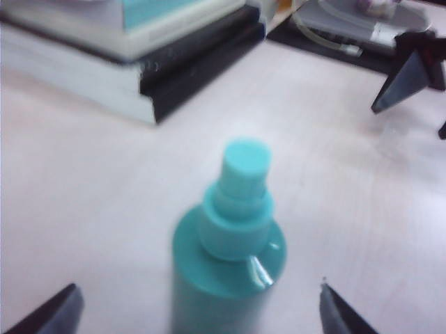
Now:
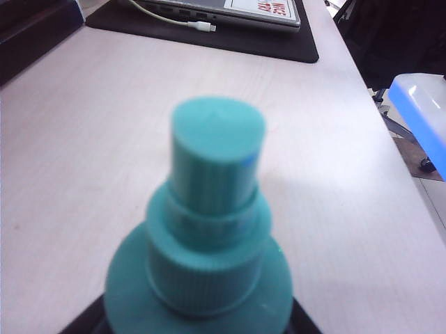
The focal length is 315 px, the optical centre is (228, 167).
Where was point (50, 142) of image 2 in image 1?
[255, 108]
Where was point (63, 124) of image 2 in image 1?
[261, 99]
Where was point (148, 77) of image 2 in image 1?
[311, 80]
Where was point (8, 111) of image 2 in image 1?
[229, 87]
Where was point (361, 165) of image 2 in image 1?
out of view
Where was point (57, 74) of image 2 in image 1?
[253, 69]
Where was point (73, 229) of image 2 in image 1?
[275, 153]
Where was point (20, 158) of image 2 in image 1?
[241, 113]
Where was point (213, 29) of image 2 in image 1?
[359, 54]
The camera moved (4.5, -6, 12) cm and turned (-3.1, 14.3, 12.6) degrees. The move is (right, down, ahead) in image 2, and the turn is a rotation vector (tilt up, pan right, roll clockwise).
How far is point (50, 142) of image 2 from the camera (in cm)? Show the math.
Same point in image 1: (255, 108)
Lens distortion: small
Corrected for the turn = (255, 108) rotated by (3.1, -14.3, -12.6) degrees = (160, 93)
Disparity in x = 160 - 50 = 110 px
Pixels from centre = 160 - 228 = -68 px
Depth = (focal length × move right - pixels from centre × move ahead) / disparity = (315 × 4.5 - (-68) × 12) / 110 = (1417.5 - (-816)) / 110 = 2233.5 / 110 = 20.3 cm
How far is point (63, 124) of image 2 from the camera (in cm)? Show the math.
Same point in image 1: (261, 99)
Lens distortion: small
Corrected for the turn = (261, 99) rotated by (3.1, -14.3, -12.6) degrees = (164, 83)
Disparity in x = 164 - 63 = 101 px
Pixels from centre = 164 - 228 = -64 px
Depth = (focal length × move right - pixels from centre × move ahead) / disparity = (315 × 4.5 - (-64) × 12) / 101 = (1417.5 - (-768)) / 101 = 2185.5 / 101 = 21.6 cm
